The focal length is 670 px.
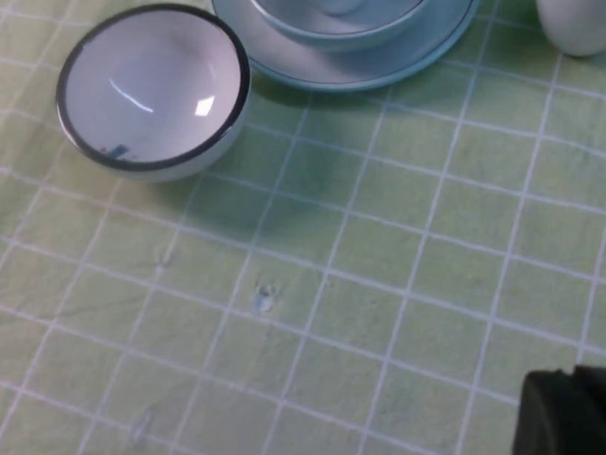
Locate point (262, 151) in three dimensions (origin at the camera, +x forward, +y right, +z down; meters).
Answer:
(0.426, -0.026, -0.048)

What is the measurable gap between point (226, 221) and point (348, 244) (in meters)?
0.076

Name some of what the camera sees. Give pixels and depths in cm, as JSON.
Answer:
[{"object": "plate", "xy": [353, 70], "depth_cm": 42.2}]

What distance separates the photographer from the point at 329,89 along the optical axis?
417 millimetres

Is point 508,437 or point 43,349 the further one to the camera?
point 43,349

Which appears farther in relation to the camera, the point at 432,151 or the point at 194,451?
the point at 432,151

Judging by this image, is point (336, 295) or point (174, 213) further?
point (174, 213)

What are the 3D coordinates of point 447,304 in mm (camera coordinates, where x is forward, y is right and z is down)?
(374, 82, 44)

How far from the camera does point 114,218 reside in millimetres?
420

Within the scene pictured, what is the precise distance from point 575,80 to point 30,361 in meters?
0.370

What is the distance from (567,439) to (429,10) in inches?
15.02

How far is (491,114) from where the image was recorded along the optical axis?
0.417m

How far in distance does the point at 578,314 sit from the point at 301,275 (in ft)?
0.510

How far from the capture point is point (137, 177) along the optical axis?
381mm

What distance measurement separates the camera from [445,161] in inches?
16.10

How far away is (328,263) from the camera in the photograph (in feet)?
1.287

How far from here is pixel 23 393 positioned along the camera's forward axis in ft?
1.258

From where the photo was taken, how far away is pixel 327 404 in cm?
36.1
